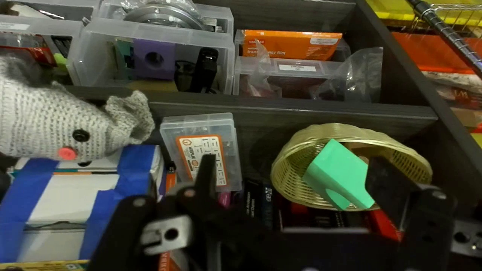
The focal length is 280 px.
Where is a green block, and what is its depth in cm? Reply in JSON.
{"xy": [339, 173], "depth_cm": 29.8}
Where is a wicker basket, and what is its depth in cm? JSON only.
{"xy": [339, 132], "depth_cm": 35.2}
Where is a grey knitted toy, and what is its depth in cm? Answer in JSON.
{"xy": [49, 124], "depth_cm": 30.8}
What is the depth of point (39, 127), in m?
0.310
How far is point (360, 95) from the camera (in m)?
0.530
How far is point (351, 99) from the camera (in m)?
0.540
